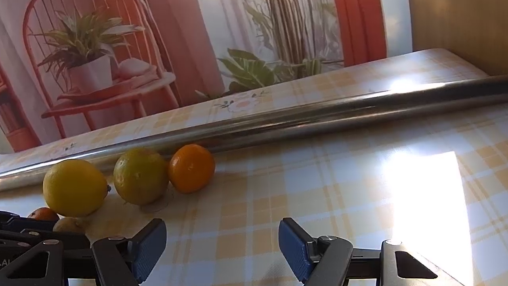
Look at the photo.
In a mirrored, selfie-style preview of this shot, which way from the yellow-green fruit near (x=75, y=187) is the small orange near (x=192, y=164): right or left?
Left

If the brown fruit near (x=42, y=214) slid into the small orange near (x=192, y=164), which way would the small orange near (x=192, y=164) get knocked from the camera's view, left or right?
Right

Viewing this photo on a small screen that starts at the top and scrolls down, which of the small orange near (x=192, y=164) or the brown fruit near (x=42, y=214) comes into view first?
The small orange

